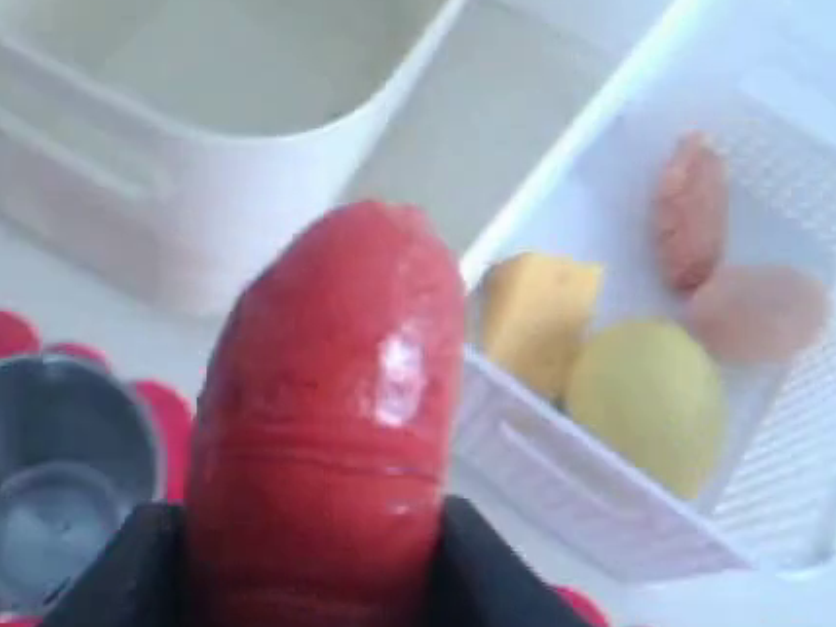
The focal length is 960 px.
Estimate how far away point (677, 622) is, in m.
0.375
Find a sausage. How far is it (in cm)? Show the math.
Location: (334, 376)
Edges: (188, 496), (436, 519)
Apparent size = sqrt((436 - 188)^2 + (519 - 496)^2) = 249 px
Real size ≈ 2.6 cm
Distance = focal length * real size / apparent size = 960 * 2.6 / 249 = 10.0 cm
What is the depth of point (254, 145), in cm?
27.4
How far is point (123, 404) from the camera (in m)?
0.307
